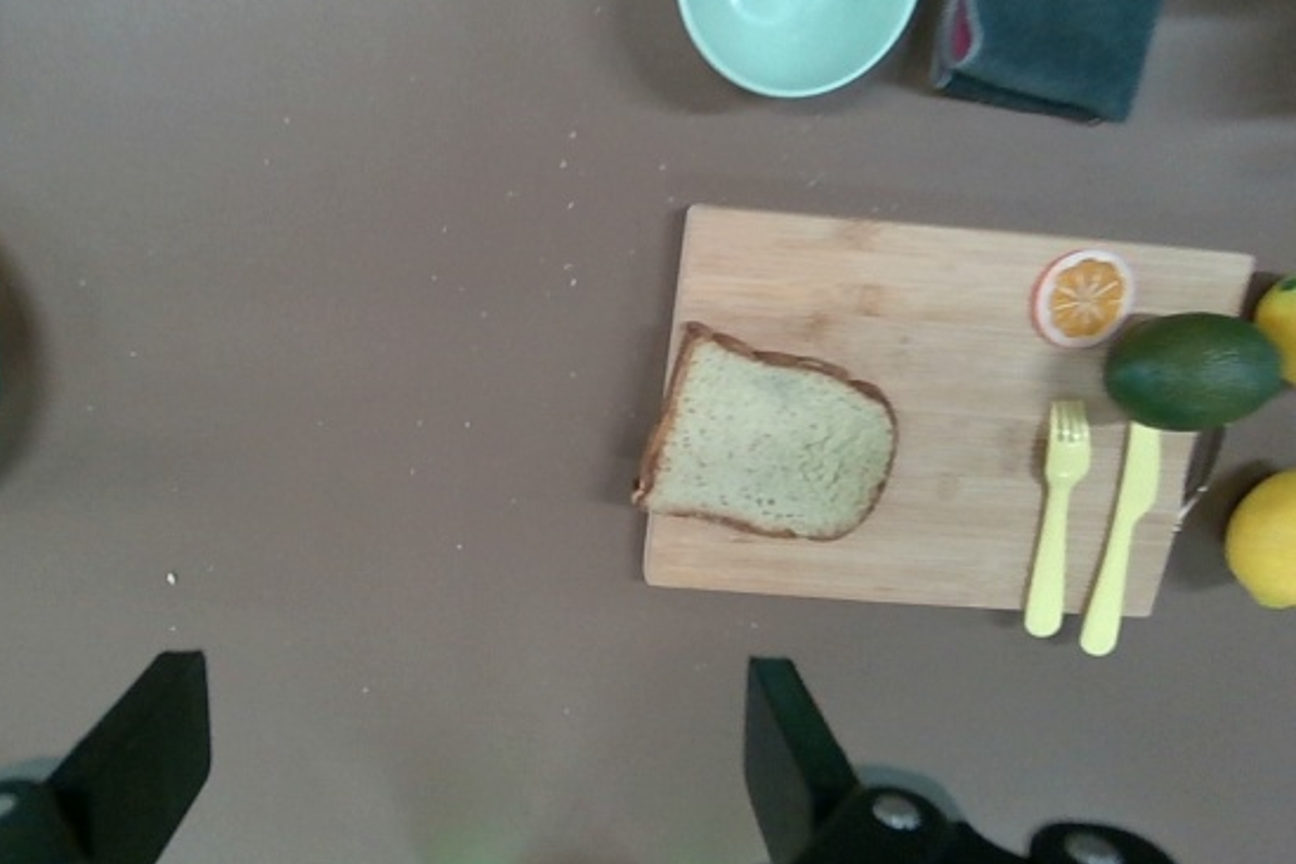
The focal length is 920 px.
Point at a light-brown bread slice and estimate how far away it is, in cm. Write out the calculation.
Position in the image: (768, 442)
Edges: (664, 414), (883, 481)
Span in pixels = √((883 - 664)² + (481 - 414)²) = 229 px
Real span ≈ 13.8 cm
Distance from the camera = focal length × real span / span in pixels = 920 × 13.8 / 229 = 55.4 cm
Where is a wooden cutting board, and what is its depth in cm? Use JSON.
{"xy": [914, 308], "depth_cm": 53.1}
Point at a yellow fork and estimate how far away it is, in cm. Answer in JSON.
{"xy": [1068, 454], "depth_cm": 54.3}
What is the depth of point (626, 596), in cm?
59.4
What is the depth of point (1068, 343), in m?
0.532
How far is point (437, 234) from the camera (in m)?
0.532
